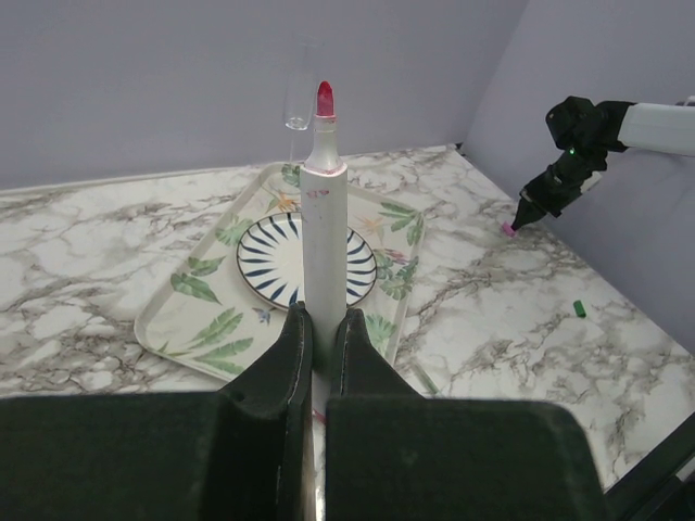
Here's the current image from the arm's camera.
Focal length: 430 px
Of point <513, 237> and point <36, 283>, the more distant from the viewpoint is point <513, 237>.
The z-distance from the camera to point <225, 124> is 71.5 cm.
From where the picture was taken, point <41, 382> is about 43.4 cm away.
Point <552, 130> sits 70.4 cm from the camera.
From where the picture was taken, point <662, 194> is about 72.3 cm away.
